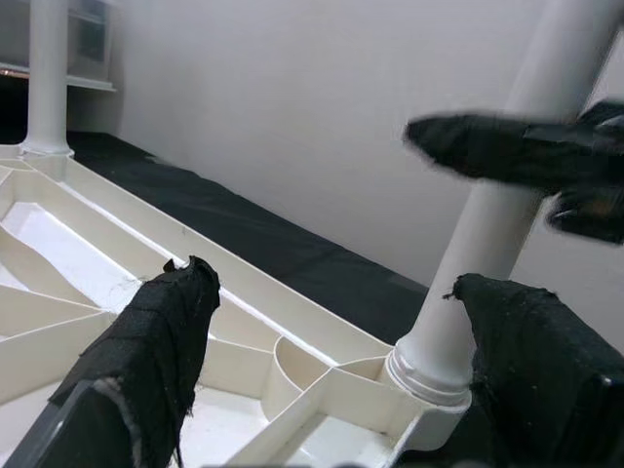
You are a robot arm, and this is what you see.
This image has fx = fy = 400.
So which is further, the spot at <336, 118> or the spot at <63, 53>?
The spot at <336, 118>
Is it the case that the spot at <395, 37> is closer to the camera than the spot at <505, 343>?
No
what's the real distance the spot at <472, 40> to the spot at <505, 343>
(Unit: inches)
18.8 inches
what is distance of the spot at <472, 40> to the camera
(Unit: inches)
18.2 inches
